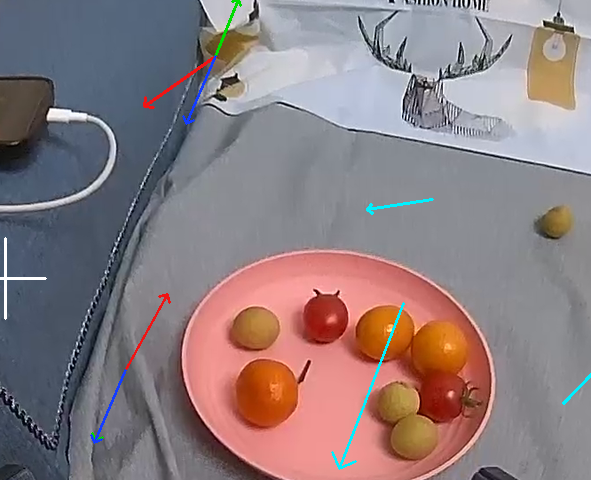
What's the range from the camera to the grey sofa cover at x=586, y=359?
The grey sofa cover at x=586, y=359 sits about 0.447 m away.
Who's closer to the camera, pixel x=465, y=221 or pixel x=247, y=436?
Pixel x=247, y=436, it seems.
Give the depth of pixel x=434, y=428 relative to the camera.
Its depth is about 0.371 m.
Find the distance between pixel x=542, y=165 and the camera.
It's roughly 0.646 m from the lens.
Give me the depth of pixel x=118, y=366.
It's 0.387 m away.
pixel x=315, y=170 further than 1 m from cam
no
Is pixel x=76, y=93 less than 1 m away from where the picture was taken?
yes
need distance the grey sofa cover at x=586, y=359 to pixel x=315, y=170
It's about 0.288 m.
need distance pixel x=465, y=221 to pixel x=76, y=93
Close to 0.339 m.
